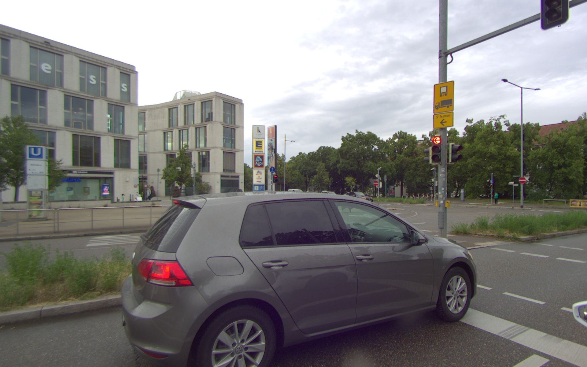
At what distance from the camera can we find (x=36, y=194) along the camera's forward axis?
15.8m

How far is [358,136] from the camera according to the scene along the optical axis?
6159cm

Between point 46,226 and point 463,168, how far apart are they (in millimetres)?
61552

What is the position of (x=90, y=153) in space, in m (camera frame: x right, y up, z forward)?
(-23.38, 3.54, 34.22)

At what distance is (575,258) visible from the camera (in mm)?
6855

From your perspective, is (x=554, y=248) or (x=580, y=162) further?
(x=580, y=162)

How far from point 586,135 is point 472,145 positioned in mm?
15006

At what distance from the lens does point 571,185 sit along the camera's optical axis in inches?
1641

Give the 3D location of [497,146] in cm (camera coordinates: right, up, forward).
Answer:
(3169, 585, 4731)

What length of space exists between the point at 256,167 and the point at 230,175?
12.9m

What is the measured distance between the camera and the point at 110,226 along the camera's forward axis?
12.7 m

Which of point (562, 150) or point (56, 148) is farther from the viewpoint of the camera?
point (562, 150)

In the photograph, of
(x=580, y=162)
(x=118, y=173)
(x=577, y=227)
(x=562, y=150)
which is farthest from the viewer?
(x=580, y=162)

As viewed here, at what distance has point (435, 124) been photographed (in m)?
9.57

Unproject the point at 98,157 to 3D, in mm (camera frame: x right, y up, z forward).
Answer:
(-22887, 3161, 34937)

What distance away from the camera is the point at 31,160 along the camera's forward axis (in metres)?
15.7

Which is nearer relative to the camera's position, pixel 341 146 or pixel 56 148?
pixel 56 148

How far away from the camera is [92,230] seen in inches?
456

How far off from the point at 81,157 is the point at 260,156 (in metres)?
22.1

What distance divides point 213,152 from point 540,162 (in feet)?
155

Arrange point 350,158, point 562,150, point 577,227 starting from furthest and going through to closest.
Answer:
point 350,158, point 562,150, point 577,227

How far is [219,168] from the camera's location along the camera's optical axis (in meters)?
48.8

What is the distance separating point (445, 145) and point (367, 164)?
551 inches
